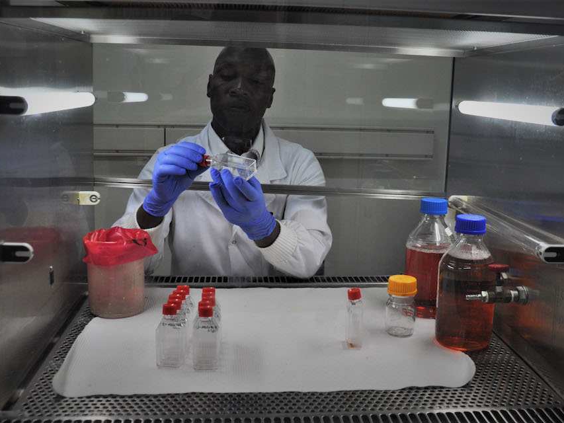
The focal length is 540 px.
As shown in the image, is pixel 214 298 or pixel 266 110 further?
pixel 266 110

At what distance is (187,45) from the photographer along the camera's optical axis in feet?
4.80

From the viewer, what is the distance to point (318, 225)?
1784mm

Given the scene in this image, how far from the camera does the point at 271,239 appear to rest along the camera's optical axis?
64.7 inches

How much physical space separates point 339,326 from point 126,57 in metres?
0.93

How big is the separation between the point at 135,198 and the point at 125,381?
0.74 metres

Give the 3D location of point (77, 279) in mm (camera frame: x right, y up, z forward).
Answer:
(-562, -186, 1479)

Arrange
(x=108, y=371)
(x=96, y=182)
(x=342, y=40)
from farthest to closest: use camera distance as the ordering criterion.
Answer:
(x=96, y=182)
(x=342, y=40)
(x=108, y=371)

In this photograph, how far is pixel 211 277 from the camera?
167 centimetres

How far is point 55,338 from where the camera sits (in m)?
1.24

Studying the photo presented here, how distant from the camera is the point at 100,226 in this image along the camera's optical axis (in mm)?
1664

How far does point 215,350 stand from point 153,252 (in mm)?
383

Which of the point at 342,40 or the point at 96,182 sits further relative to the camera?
the point at 96,182

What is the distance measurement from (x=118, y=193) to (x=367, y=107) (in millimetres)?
795

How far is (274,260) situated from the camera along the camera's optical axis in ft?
5.41

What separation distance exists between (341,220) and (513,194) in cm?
61

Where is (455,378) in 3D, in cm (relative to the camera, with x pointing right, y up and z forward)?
(35, -34, 110)

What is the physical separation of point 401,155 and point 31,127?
3.39 feet

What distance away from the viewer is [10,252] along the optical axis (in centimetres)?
100

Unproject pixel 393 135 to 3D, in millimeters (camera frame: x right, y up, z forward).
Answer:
(335, 227, 1632)

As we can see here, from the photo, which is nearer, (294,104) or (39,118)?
(39,118)

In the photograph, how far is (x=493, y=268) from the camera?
1.37m

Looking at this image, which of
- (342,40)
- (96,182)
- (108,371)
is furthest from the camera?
(96,182)
